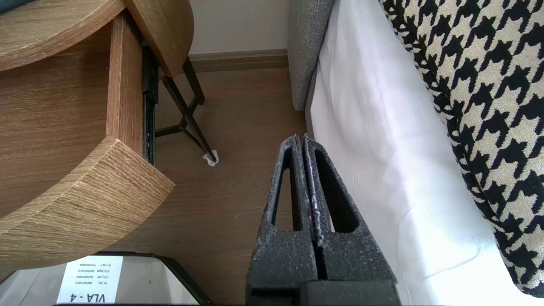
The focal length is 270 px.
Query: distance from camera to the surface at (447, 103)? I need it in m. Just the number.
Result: 0.211
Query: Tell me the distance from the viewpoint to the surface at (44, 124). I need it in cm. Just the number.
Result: 36.0
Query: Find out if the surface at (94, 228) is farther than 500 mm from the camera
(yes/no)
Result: no
